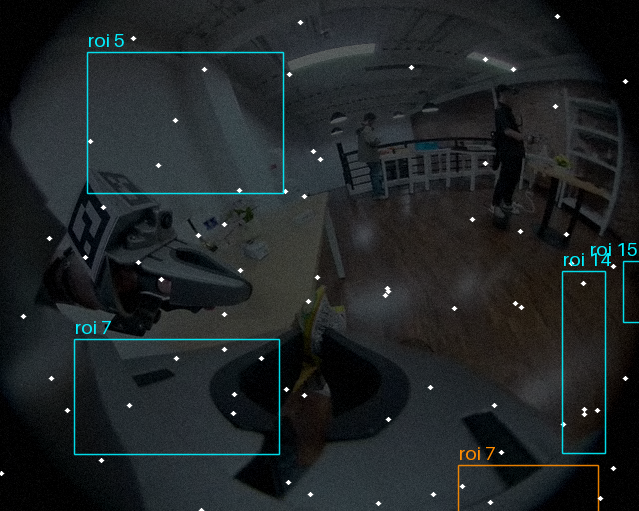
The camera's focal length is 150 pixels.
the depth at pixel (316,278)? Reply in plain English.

Pixel (316,278) sits about 33.9 centimeters away.

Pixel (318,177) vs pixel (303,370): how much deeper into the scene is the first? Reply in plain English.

467.7 centimeters, approximately.

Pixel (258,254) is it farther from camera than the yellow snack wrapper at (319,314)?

Yes.

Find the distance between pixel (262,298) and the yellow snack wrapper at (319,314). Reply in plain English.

About 25.1 centimeters apart.

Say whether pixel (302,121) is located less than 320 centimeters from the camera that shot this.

No.

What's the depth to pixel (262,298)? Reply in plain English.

I'd say 30.9 centimeters.

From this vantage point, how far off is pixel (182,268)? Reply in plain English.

It's roughly 10.4 centimeters from the lens.

